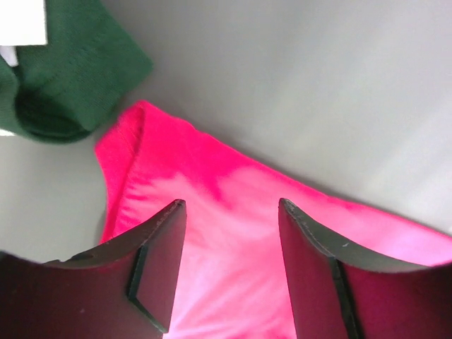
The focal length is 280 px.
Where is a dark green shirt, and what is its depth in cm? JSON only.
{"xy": [70, 78], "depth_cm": 11.3}
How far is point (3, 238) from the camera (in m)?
0.164
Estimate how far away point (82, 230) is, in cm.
17.6
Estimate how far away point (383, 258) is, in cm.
7.2
